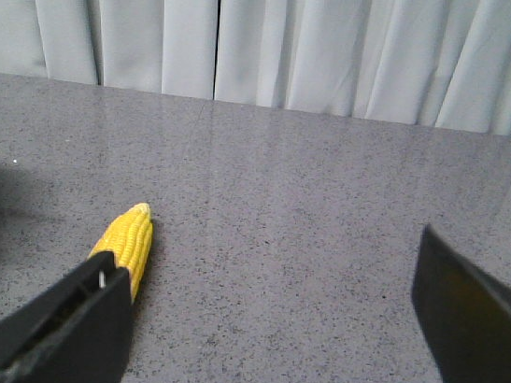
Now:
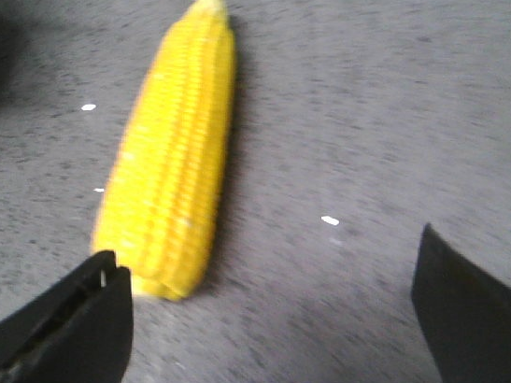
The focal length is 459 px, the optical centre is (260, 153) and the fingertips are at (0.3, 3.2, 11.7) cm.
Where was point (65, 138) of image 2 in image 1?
[24, 283]
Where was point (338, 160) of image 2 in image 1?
[207, 302]
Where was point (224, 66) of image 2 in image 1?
[147, 241]
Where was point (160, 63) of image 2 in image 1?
[108, 233]
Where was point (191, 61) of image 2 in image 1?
[128, 234]
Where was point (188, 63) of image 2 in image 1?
[126, 234]
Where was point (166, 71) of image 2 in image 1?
[112, 237]
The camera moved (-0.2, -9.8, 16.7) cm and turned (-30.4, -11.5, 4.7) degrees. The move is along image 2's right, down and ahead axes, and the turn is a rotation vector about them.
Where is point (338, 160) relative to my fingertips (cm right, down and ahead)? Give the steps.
Match in image 1: (207, 302)
Lens distortion: small
Without the rotation = (207, 302) rotated by (30.4, 11.5, -4.7) degrees = (304, 51)
Disparity in y = 51 − 160 = -109 px
Pixels from centre = 51 − 153 = -102 px
Depth = (focal length × move down − pixels from centre × move ahead) / disparity = (459 × (-9.8) − (-102) × 16.7) / (-109) = (-4498.2 − (-1703.4)) / (-109) = -2794.8 / (-109) = 25.6 cm
Right of the camera = (x − centre x) × depth / focal length = (338 − 260) × 25.6 / 459 = 4.4 cm
Down from the camera = (y − centre y) × depth / focal length = (160 − 153) × 25.6 / 459 = 0.4 cm
Offset = (right, down, depth) − fingertips = (4.4, 0.4, 25.6) − (0.3, 3.2, 11.7) = (4.1, -2.8, 13.9) cm
Is that point where the fingertips would close? no
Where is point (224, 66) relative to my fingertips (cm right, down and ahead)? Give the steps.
Match in image 1: (147, 241)
Lens distortion: small
Without the rotation = (147, 241) rotated by (30.4, 11.5, -4.7) degrees = (238, -4)
Disparity in y = -4 − 66 = -70 px
Pixels from centre = -4 − 153 = -157 px
Depth = (focal length × move down − pixels from centre × move ahead) / disparity = (459 × (-9.8) − (-157) × 16.7) / (-70) = (-4498.2 − (-2621.9)) / (-70) = -1876.3 / (-70) = 26.8 cm
Right of the camera = (x − centre x) × depth / focal length = (224 − 260) × 26.8 / 459 = -2.1 cm
Down from the camera = (y − centre y) × depth / focal length = (66 − 153) × 26.8 / 459 = -5.1 cm
Offset = (right, down, depth) − fingertips = (-2.1, -5.1, 26.8) − (0.3, 3.2, 11.7) = (-2.4, -8.3, 15.1) cm
Is that point where the fingertips would close? no
